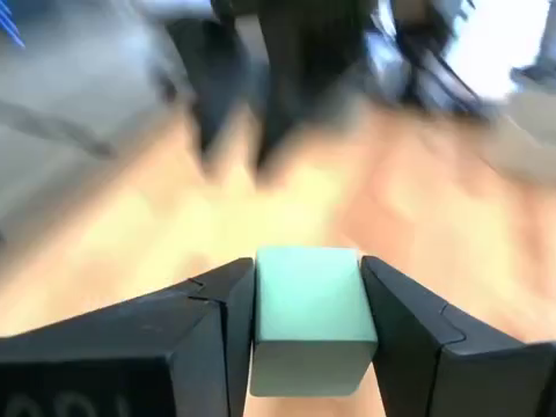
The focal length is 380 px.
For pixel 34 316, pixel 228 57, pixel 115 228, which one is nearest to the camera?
pixel 228 57

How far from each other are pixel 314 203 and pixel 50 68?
9.740 feet

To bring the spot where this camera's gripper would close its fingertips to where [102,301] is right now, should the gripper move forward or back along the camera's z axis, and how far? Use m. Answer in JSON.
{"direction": "forward", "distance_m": 0.272}

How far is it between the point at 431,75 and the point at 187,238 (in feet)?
1.76

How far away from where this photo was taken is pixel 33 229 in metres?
0.45

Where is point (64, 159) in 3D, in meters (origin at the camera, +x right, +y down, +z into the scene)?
(-1.113, -0.255, 1.919)

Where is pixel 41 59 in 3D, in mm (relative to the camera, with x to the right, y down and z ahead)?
(-1812, -1136, 2811)

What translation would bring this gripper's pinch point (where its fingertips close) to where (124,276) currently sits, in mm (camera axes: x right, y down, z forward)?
(-176, 54, 296)

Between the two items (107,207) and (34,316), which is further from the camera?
(107,207)

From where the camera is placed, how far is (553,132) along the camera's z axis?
608mm

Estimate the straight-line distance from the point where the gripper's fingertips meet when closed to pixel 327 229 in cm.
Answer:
36.5

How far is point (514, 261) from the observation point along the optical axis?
0.45 metres

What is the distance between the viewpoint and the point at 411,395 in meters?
0.07

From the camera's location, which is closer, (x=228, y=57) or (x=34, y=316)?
(x=228, y=57)

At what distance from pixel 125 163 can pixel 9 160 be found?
178.6 cm

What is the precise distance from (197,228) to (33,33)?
332.5cm

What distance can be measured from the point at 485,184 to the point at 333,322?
0.55 metres

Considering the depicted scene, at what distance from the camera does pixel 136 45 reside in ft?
10.07

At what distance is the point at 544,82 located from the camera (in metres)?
0.64

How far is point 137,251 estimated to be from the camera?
1.414 feet

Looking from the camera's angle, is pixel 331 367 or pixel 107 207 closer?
pixel 331 367

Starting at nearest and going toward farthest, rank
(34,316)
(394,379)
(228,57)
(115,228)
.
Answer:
(394,379) < (228,57) < (34,316) < (115,228)

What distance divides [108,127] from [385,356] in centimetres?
235.6

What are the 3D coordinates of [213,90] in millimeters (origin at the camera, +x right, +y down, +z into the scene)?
(-36, -65, 208)

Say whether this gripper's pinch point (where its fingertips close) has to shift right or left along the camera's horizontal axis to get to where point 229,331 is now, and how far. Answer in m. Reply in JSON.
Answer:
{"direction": "left", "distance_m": 0.017}

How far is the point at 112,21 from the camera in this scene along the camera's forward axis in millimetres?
3405

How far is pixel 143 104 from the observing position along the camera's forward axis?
93.43 inches
